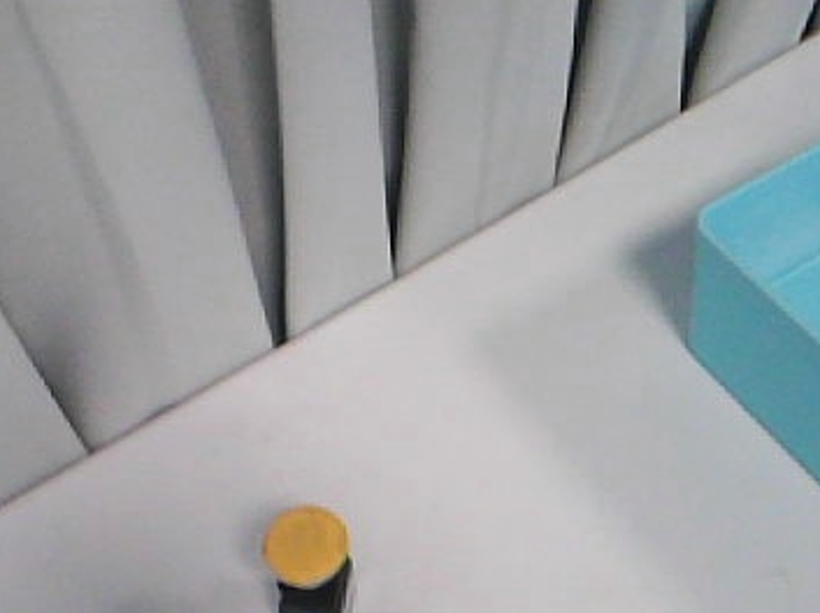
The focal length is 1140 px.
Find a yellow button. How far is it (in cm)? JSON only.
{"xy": [310, 535], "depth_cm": 50.2}
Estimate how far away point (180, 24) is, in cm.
44.4
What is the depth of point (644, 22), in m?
0.63
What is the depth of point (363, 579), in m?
0.58
